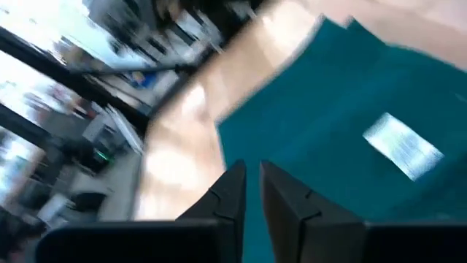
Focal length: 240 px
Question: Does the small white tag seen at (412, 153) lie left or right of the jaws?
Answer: Right

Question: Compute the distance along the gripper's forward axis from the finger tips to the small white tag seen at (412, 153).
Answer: Approximately 5.8 cm

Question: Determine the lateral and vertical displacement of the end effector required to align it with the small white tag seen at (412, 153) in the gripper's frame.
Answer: Right: 11.9 cm; down: 2.0 cm

